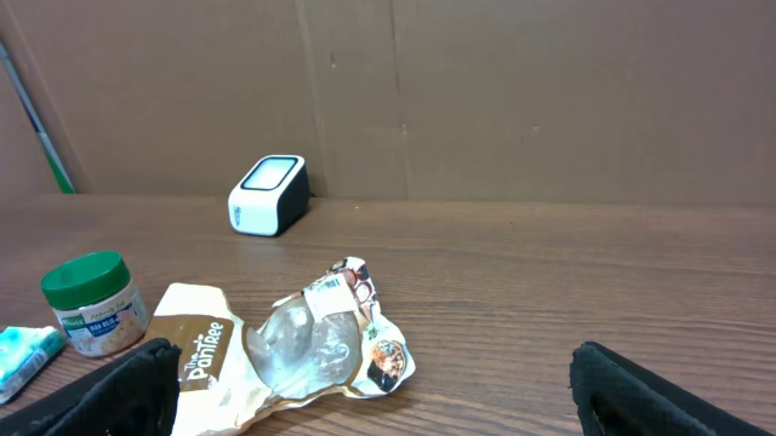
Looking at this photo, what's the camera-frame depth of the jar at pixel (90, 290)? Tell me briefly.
Looks like 0.352 m.
